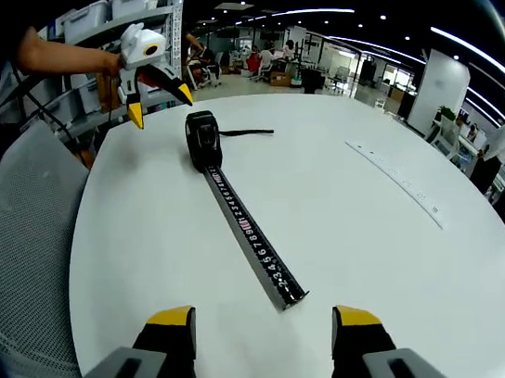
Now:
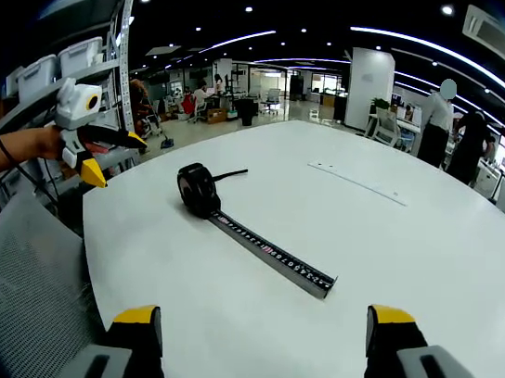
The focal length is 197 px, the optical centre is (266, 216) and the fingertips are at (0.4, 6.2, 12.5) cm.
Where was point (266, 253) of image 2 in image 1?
[241, 229]
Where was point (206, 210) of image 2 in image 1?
[202, 163]
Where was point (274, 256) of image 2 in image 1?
[248, 235]
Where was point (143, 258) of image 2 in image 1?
[127, 200]
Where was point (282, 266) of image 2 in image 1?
[251, 252]
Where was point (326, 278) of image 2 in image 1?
[296, 286]
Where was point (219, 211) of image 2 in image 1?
[218, 167]
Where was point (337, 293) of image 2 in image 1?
[303, 310]
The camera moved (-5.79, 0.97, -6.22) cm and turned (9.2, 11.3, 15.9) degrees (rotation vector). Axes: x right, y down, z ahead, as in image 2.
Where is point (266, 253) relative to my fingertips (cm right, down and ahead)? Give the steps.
Match in image 1: (241, 229)
Lens distortion: small
Corrected for the turn = (241, 229) rotated by (-9.2, -11.3, -15.9) degrees = (209, 275)
Parallax in x = 209 - 266 = -57 px
Pixels from centre = 209 - 266 = -57 px
Depth = (focal length · move right - pixels from centre · move ahead) / parallax = (197 · (-5.79) - (-57) · (-6.22)) / (-57) = (-1140.63 - 354.54) / (-57) = -1495.17 / (-57) = 26.2 cm
Right of the camera ≈ 0.0 cm
Down from the camera ≈ 5.1 cm
From the fingertips = (right, down, depth) - fingertips = (0.0, 5.1, 26.2) - (0.4, 6.2, 12.5) = (-0.4, -1.1, 13.7) cm
Is that point where the fingertips would close? no
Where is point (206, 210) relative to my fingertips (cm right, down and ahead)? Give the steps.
Match in image 1: (202, 163)
Lens distortion: small
Corrected for the turn = (202, 163) rotated by (-9.2, -11.3, -15.9) degrees = (149, 218)
Parallax in x = 149 - 206 = -57 px
Pixels from centre = 149 - 266 = -117 px
Depth = (focal length · move right - pixels from centre · move ahead) / parallax = (197 · (-5.79) - (-117) · (-6.22)) / (-57) = (-1140.63 - 727.74) / (-57) = -1868.37 / (-57) = 32.8 cm
Right of the camera ≈ -10.4 cm
Down from the camera ≈ -0.9 cm
From the fingertips = (right, down, depth) - fingertips = (-10.4, -0.9, 32.8) - (0.4, 6.2, 12.5) = (-10.8, -7.1, 20.3) cm
Is that point where the fingertips would close? no
